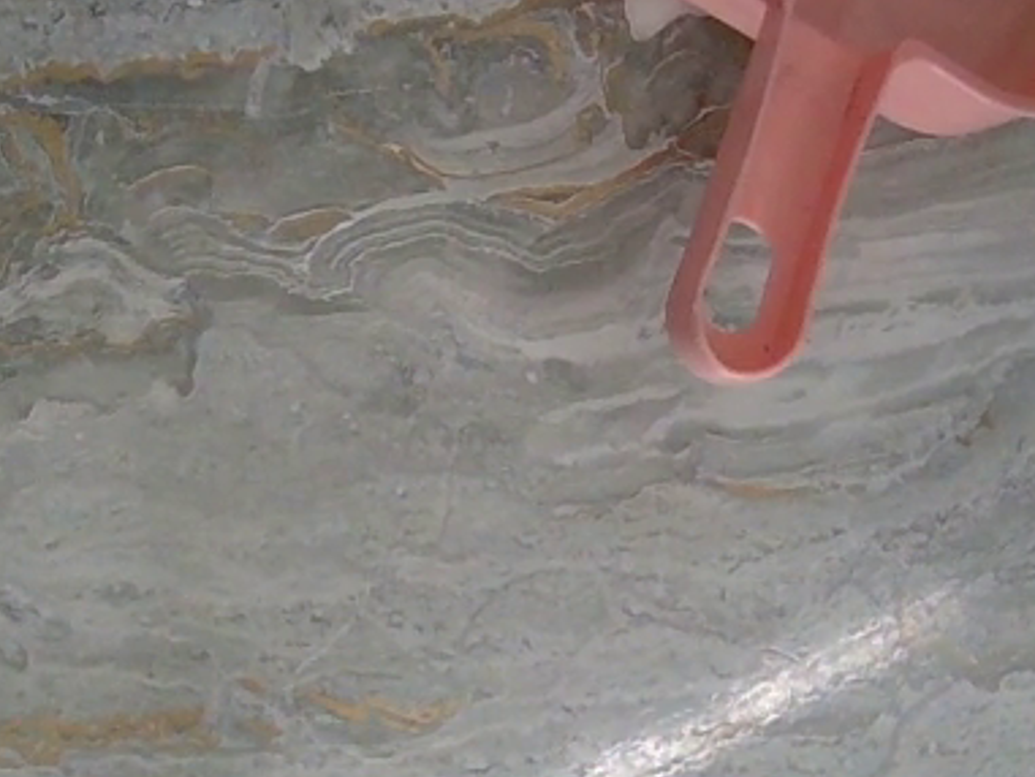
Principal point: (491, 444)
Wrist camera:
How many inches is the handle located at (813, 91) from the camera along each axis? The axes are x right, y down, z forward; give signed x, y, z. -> (2.6, -2.8, 8.5)
